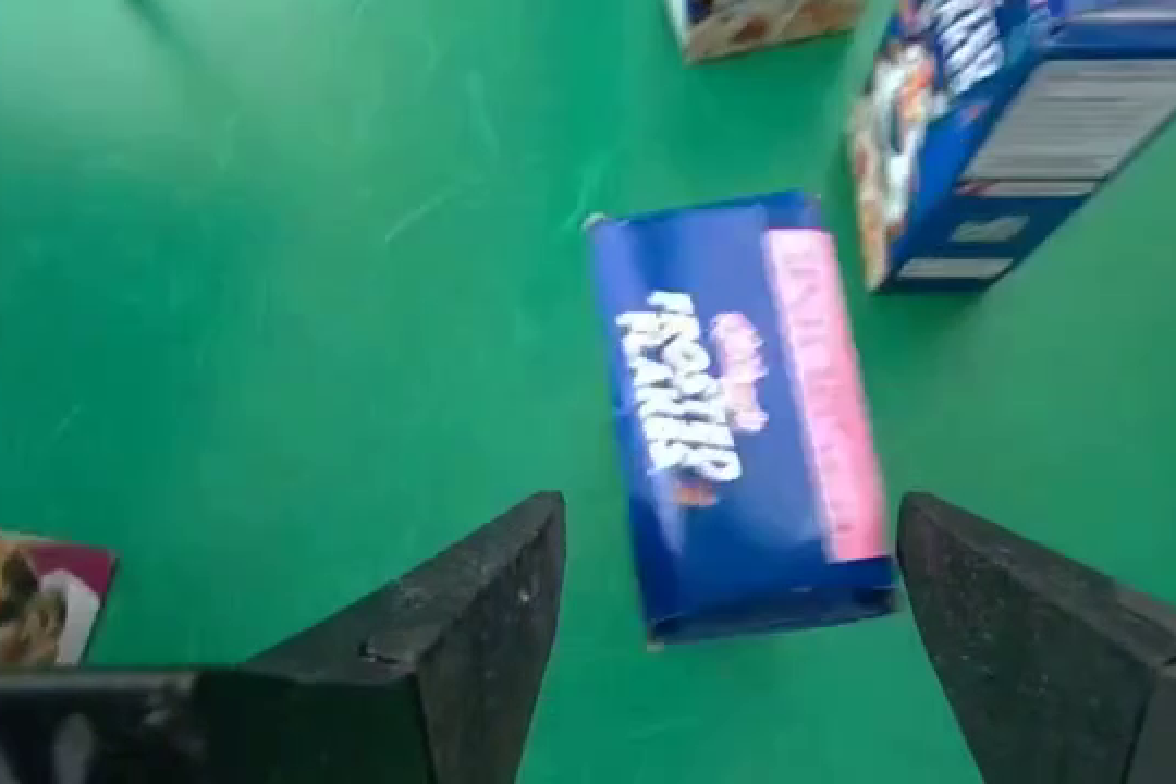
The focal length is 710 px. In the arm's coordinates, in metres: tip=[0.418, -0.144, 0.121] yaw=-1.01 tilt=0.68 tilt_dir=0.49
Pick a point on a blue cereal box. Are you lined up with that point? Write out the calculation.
Blue cereal box: pixel (741, 414)
Where the gripper would land if it went straight down: (735, 521)
Error right in the picture ≈ 0.001 m
Error up in the picture ≈ 0.016 m
Picture right, in the arm's axes = (cos(yaw), sin(yaw)) = (cos(-1.01), sin(-1.01)) = (0.532, -0.847)
Picture up, in the arm's axes = (-sin(yaw), cos(yaw)) = (0.847, 0.532)
Move = error right · picture right + error up · picture up = 0.001 · (0.532, -0.847) + 0.016 · (0.847, 0.532) = (0.014, 0.008) m
Goal = tip + move = (0.418, -0.144) + (0.014, 0.008) = (0.432, -0.136) m
Distance to move = √(0.014² + 0.008²) = 0.016 m
Lined up (within 0.02 m)? 0.016 < 0.02, so yes
